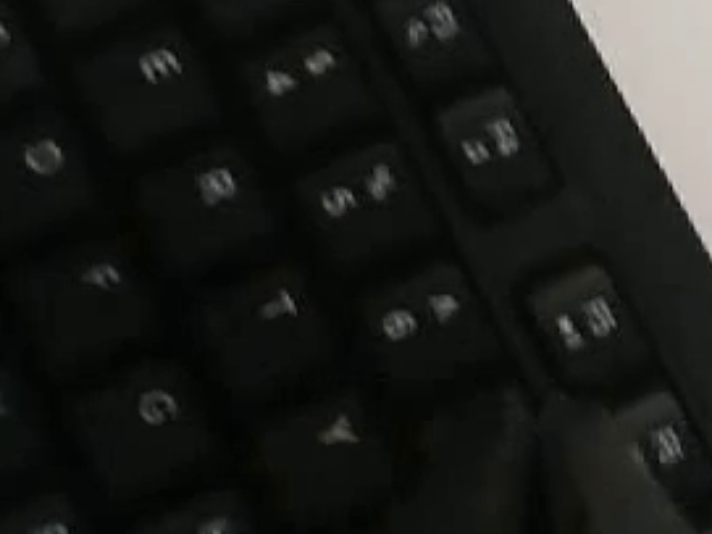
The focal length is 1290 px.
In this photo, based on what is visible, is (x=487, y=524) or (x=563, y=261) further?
(x=563, y=261)

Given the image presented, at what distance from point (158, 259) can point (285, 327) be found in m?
0.019

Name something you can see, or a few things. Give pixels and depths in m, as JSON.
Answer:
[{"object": "keyboard", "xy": [74, 148], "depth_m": 0.178}]

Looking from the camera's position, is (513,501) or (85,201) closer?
(513,501)

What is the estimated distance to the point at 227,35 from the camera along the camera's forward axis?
0.179 m

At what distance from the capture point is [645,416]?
0.166 m

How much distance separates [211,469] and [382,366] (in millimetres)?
25

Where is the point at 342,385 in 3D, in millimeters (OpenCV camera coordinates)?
(-2, 15, 172)

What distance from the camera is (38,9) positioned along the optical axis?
18.2 cm

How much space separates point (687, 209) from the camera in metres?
0.186

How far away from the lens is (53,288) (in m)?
0.176

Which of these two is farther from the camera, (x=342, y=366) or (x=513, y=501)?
(x=342, y=366)

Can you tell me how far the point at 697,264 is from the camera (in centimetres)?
17.0

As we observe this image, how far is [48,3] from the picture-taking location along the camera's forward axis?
0.181m

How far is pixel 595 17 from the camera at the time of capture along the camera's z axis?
0.626 ft

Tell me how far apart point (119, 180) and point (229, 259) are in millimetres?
18

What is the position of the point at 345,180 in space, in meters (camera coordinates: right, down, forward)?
(-0.001, -0.012, 0.174)

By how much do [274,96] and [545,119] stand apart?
0.120 feet
